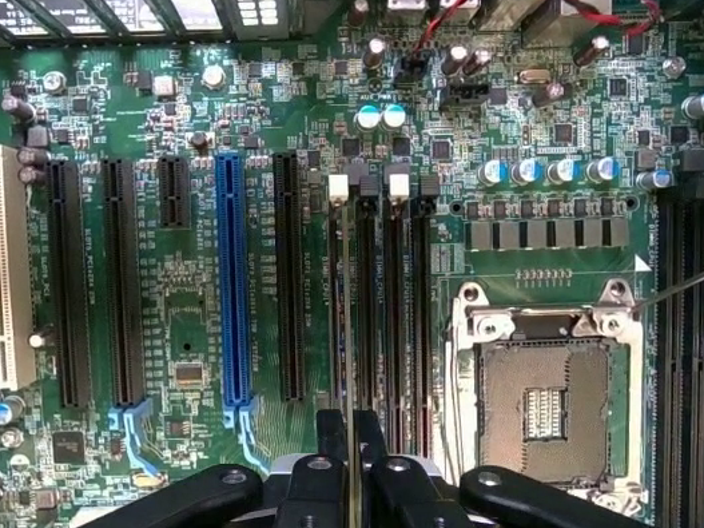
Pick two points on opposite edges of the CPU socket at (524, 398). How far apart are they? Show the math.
Physical size ≈ 7.8 cm
Edges: (440, 401), (641, 396)
Size in the image = sqrt((641 - 440)^2 + (401 - 396)^2) = 201 px
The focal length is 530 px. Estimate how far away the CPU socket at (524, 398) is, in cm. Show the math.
Depth = focal length * physical size / size in the image = 530 * 7.8 / 201 = 20.6 cm
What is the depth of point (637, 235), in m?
0.198
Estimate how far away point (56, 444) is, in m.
0.200
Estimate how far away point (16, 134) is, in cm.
19.2
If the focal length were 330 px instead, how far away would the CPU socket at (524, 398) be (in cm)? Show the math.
Depth = focal length * physical size / size in the image = 330 * 7.8 / 201 = 12.8 cm
